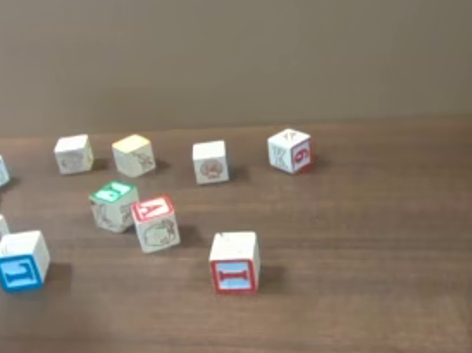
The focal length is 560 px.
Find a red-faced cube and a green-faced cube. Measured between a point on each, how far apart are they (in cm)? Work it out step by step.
Red-faced cube: at (154, 212), depth: about 43.5 cm
Green-faced cube: at (112, 200), depth: about 46.0 cm
Gap across the image: about 3.9 cm
Depth gap = 46.0 - 43.5 = 2.5 cm
Straight-line distance = sqrt(gap across the image^2 + depth gap^2) = sqrt(3.9^2 + 2.5^2) = 4.6 cm
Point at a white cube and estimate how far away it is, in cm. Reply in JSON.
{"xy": [74, 154], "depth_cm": 56.6}
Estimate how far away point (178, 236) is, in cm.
45.4
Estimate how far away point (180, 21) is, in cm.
59.8
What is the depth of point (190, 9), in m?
0.591
